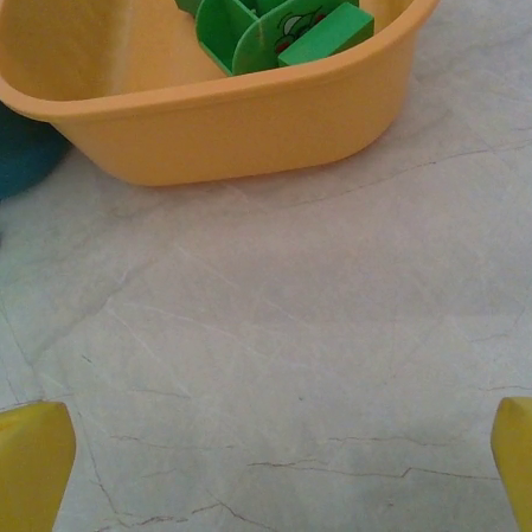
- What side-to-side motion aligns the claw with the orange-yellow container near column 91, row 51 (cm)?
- Left: 9.2 cm.
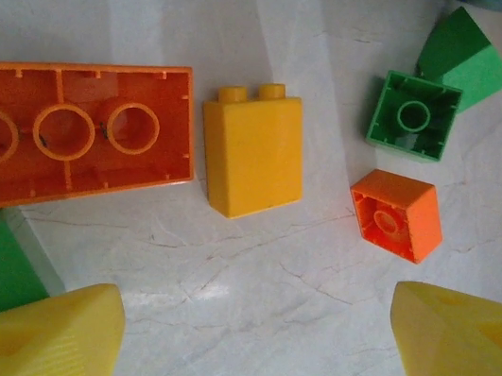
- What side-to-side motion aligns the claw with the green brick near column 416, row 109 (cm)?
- Right: 7.1 cm.
